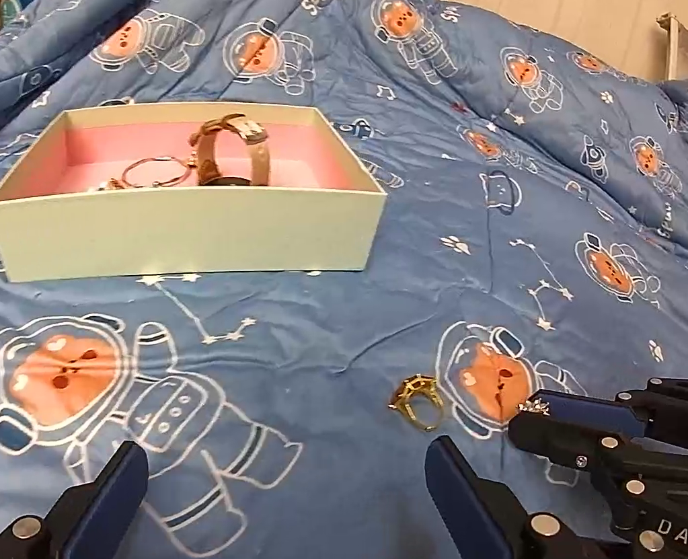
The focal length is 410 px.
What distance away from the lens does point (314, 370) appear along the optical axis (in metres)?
0.168

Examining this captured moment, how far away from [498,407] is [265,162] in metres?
0.188

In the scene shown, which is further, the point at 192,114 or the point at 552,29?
the point at 552,29

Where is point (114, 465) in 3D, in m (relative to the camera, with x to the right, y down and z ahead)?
(-0.055, 0.045, 0.082)

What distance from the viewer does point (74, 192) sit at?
240mm

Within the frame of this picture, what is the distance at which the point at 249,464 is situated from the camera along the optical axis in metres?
0.126

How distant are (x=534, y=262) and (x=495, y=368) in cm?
14.0

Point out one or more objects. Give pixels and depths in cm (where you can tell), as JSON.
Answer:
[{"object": "gold ring", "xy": [417, 403]}, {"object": "pale green box", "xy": [182, 237], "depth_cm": 18.6}, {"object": "blue astronaut-bear blanket", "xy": [290, 348], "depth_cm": 17.4}, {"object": "brown-strapped watch", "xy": [233, 149]}]

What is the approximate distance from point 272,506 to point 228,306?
9.7 centimetres

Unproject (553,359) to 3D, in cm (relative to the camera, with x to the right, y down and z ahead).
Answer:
(12.6, 4.3, 22.0)

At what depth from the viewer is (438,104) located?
1.666 feet

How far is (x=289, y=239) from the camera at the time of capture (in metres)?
0.206

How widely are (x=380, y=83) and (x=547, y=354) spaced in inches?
15.39

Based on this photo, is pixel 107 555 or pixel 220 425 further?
pixel 220 425

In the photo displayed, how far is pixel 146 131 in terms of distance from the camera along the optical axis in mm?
278

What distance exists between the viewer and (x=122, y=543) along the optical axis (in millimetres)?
90

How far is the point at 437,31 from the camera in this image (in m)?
0.469

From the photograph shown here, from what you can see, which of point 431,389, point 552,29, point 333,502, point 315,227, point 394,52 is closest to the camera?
point 333,502
